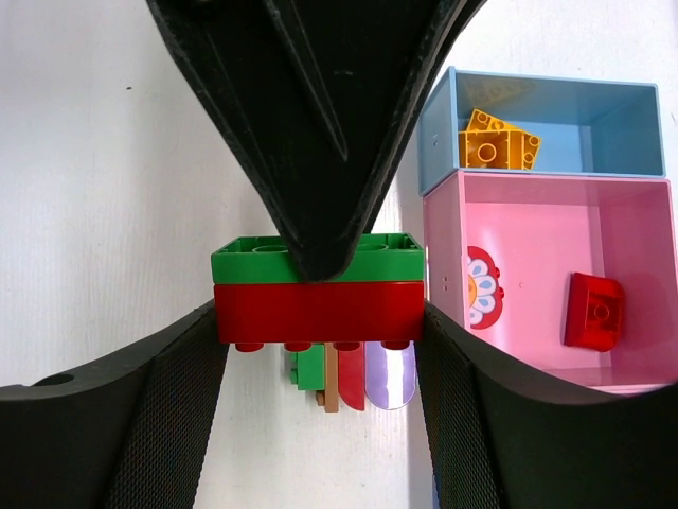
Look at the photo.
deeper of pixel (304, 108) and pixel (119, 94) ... Pixel (119, 94)
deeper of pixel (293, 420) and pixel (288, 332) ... Pixel (293, 420)
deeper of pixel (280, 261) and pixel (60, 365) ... Pixel (60, 365)
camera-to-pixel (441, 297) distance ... 31.5 centimetres
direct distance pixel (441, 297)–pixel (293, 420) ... 14.7 centimetres
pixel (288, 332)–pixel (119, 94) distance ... 30.2 centimetres
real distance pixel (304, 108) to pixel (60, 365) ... 31.0 centimetres
